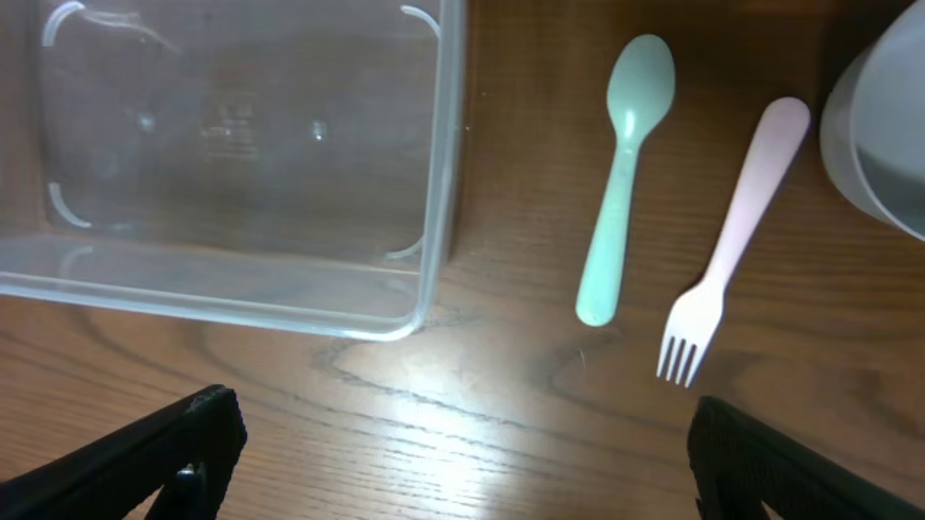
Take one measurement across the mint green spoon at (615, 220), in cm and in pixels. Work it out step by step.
Real size ≈ 15.8 cm
Endpoints: (595, 325), (652, 36)
Size in pixels = √((652 - 595)² + (325 - 36)²) = 295 px
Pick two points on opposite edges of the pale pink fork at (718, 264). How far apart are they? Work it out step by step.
Real size ≈ 16.1 cm
Endpoints: (667, 378), (794, 98)
Size in pixels = √((794 - 667)² + (378 - 98)²) = 307 px
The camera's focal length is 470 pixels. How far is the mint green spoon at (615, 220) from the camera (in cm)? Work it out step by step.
Depth = focal length × real size / size in pixels = 470 × 15.8 / 295 = 25.2 cm
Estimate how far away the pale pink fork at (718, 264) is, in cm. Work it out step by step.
Depth = focal length × real size / size in pixels = 470 × 16.1 / 307 = 24.6 cm
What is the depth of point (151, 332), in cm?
32.1
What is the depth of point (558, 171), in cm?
26.4
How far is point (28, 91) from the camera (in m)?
0.313
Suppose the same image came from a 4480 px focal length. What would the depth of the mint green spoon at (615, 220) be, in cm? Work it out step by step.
Depth = focal length × real size / size in pixels = 4480 × 15.8 / 295 = 239.9 cm
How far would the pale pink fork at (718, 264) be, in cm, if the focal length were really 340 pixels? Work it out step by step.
Depth = focal length × real size / size in pixels = 340 × 16.1 / 307 = 17.8 cm
